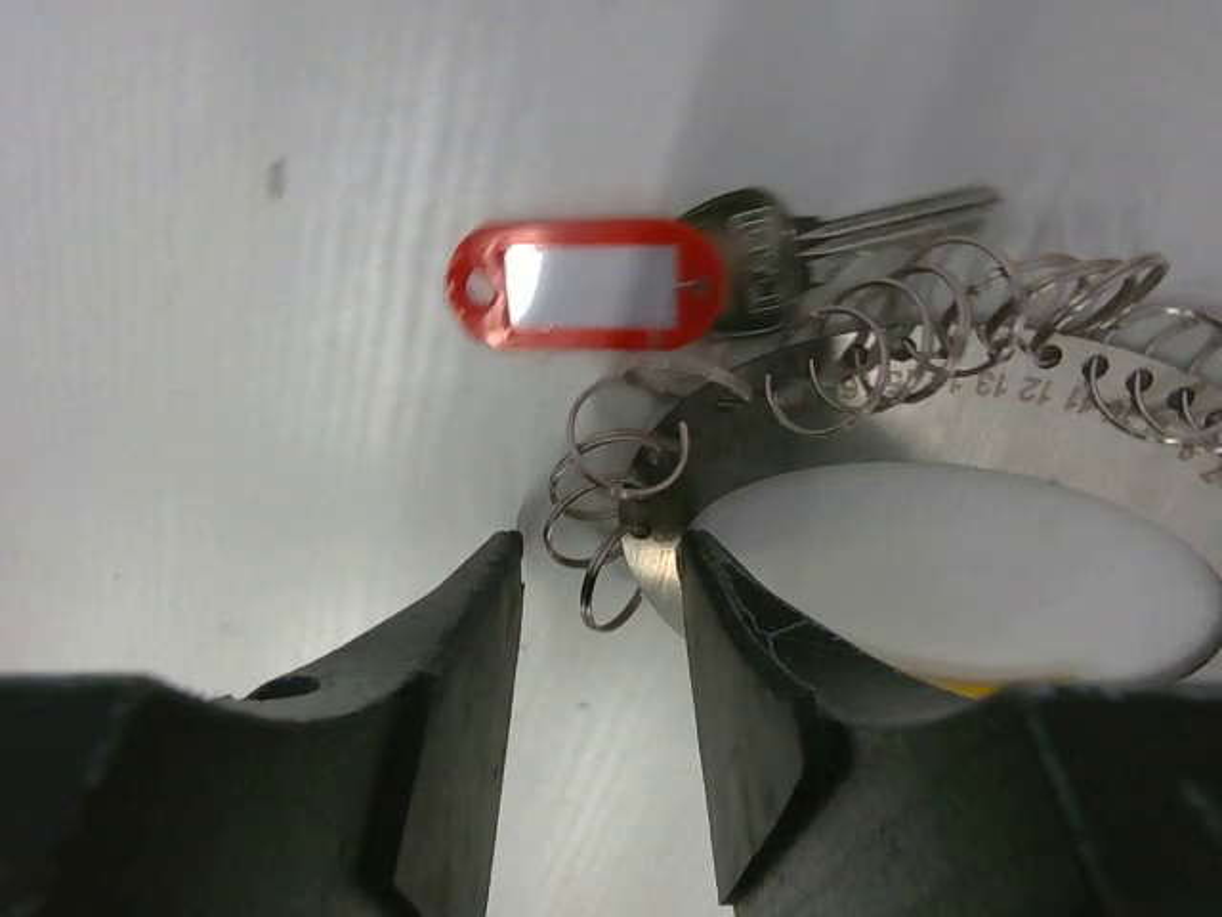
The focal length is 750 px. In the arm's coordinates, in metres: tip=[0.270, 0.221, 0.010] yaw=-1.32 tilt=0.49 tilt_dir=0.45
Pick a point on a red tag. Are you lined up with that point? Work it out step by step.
Red tag: pixel (558, 285)
Spot straight below the gripper: (603, 538)
Gap right in the picture ≈ -0.008 m
Gap up in the picture ≈ 0.050 m
Picture right, in the arm's axes = (cos(yaw), sin(yaw)) = (cos(-1.32), sin(-1.32)) = (0.248, -0.969)
Picture up, in the arm's axes = (-sin(yaw), cos(yaw)) = (0.969, 0.248)
Move = gap right × picture right + gap up × picture up = -0.008 × (0.248, -0.969) + 0.050 × (0.969, 0.248) = (0.046, 0.020) m
New position = tip + move = (0.270, 0.221) + (0.046, 0.020) = (0.316, 0.241) m
Distance to move = √(0.046² + 0.020²) = 0.050 m
Lined up (within 0.02 m)? 0.050 ≥ 0.02, so no
